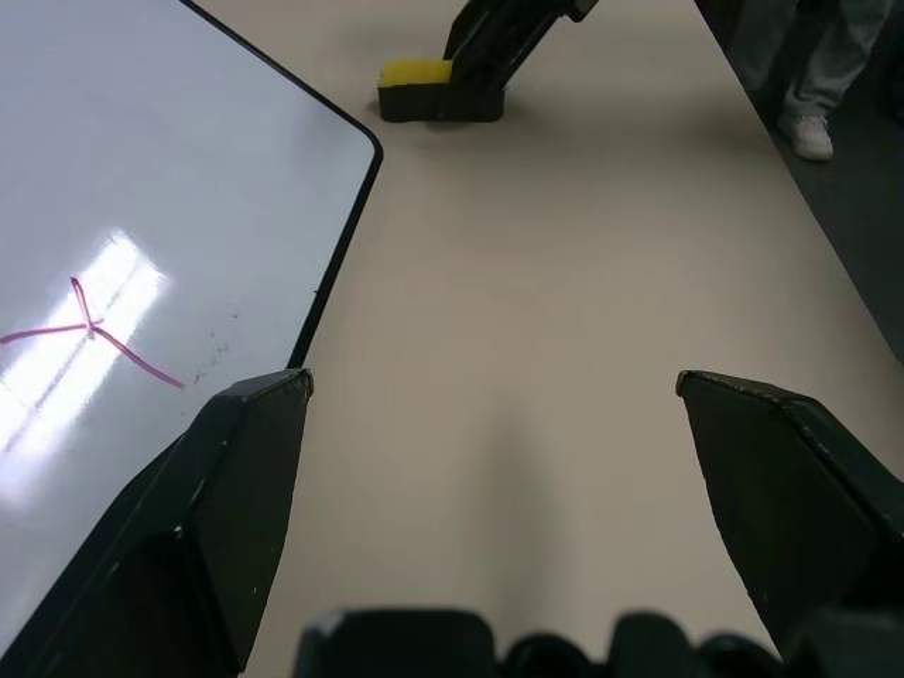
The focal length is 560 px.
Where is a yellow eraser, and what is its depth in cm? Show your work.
Location: (397, 74)
Endpoints: (381, 74), (451, 70)
Apparent size = sqrt((451 - 381)**2 + (74 - 70)**2) = 70 px
Actual size ~ 3.7 cm
Depth = focal length * actual size / apparent size = 560 * 3.7 / 70 = 29.6 cm
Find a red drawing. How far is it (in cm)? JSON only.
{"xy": [92, 325], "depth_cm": 15.1}
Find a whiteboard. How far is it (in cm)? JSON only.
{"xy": [240, 222], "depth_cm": 20.2}
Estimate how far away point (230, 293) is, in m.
0.185
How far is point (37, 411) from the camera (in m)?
0.132
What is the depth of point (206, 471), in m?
0.062
